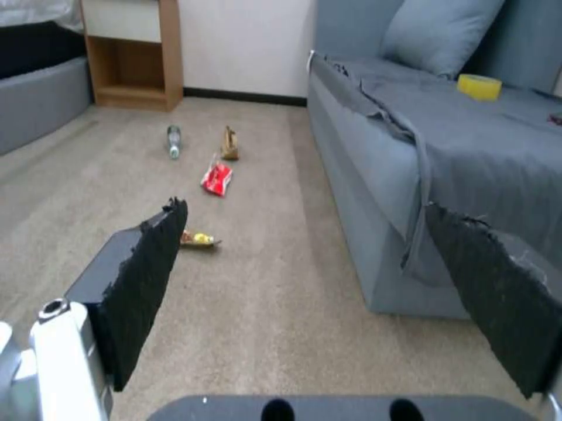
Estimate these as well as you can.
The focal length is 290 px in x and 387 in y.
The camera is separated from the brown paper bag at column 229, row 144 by 1216 millimeters.
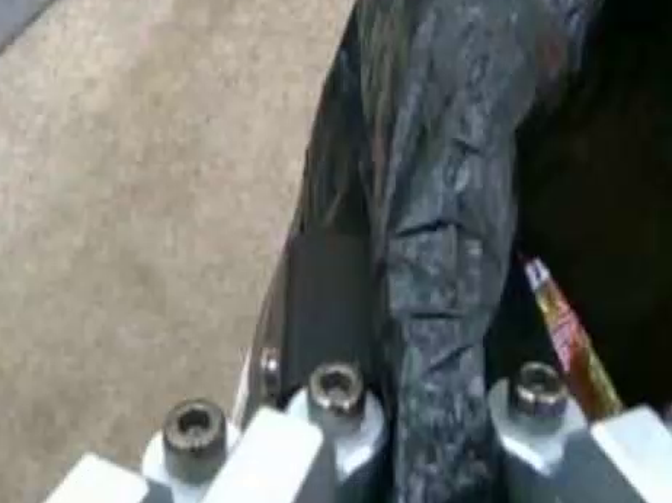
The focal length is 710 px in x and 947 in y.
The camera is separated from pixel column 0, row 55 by 558 millimeters.
